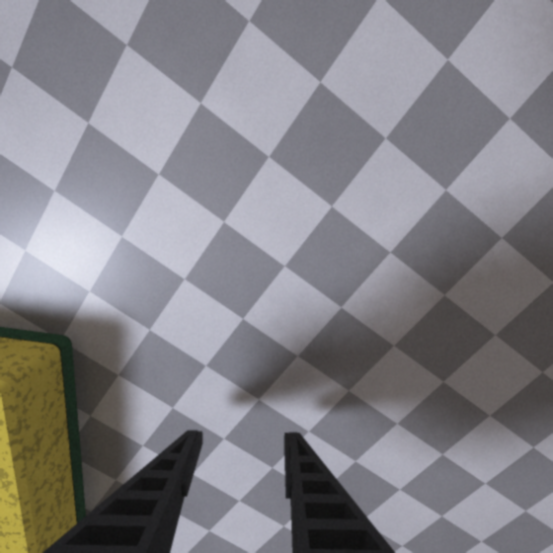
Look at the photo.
What's the depth to point (437, 279)?
about 11.5 centimeters

Estimate the camera's range to point (382, 138).
about 10.2 centimeters

Work out how much farther point (131, 431) lies from the camera than point (318, 175) does.
about 3.6 centimeters

For this image, determine the depth of point (303, 229).
about 11.2 centimeters

Is it the case that point (291, 421) is closer to the camera than point (165, 167)?
no

dist point (318, 175) to point (165, 167)?
about 5.0 centimeters

